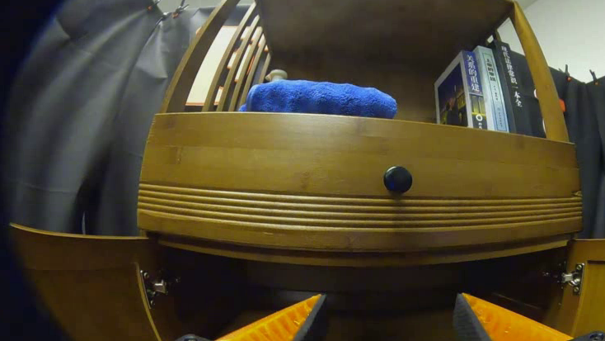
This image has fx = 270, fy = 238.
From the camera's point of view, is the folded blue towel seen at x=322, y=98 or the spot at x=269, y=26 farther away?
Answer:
My answer is the spot at x=269, y=26.
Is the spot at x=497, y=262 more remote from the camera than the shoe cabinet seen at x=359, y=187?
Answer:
Yes.
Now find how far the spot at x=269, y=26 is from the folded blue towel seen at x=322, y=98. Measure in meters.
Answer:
Estimated: 0.439 meters.
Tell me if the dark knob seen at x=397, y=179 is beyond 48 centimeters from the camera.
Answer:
No.
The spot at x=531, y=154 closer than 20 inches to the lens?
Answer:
Yes.
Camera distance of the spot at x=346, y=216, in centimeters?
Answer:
Roughly 21.7 centimeters from the viewpoint.
